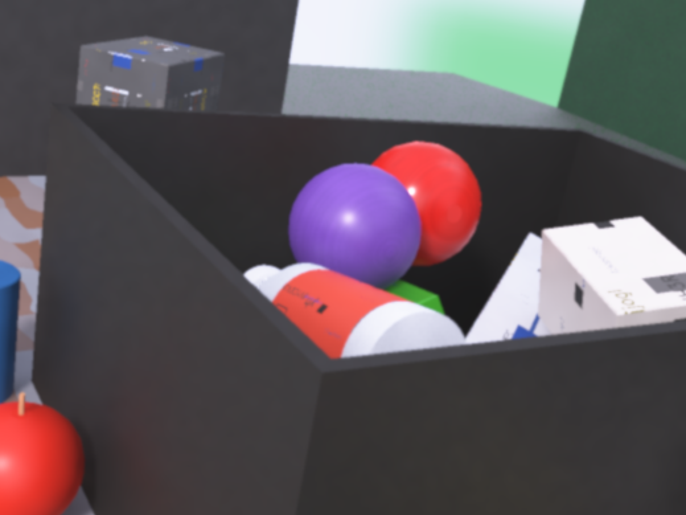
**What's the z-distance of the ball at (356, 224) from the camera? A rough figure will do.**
43 centimeters

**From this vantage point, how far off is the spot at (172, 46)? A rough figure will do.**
64 centimeters

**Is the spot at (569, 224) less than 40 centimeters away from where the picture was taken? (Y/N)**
N

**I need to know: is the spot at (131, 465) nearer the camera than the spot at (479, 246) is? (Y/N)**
Y

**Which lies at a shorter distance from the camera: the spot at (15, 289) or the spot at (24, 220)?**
the spot at (15, 289)

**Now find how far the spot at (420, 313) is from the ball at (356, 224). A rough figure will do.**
11 centimeters

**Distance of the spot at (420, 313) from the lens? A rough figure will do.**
32 centimeters

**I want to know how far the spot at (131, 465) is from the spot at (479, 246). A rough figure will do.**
36 centimeters

